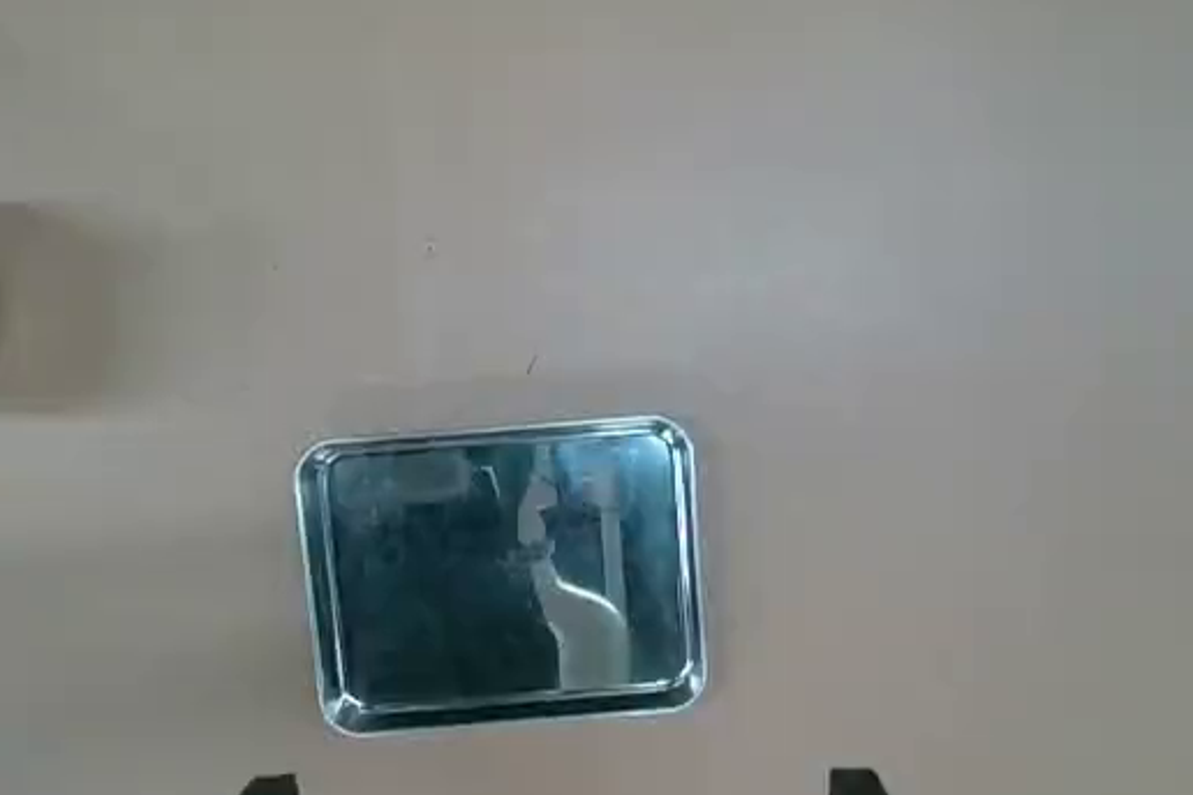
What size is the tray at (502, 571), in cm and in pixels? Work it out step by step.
Physical size ≈ 27.0 cm
Edges: (306, 590), (698, 561)
Size in the image = sqrt((698 - 306)^2 + (590 - 561)^2) = 393 px
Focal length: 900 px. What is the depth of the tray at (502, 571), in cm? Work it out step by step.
Distance from the camera = focal length * physical size / size in the image = 900 * 27.0 / 393 = 61.8 cm
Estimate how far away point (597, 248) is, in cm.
60.0
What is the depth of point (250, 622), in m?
0.620
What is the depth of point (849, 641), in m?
0.631
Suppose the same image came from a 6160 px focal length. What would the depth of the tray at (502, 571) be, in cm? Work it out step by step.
Distance from the camera = focal length * physical size / size in the image = 6160 * 27.0 / 393 = 423.2 cm
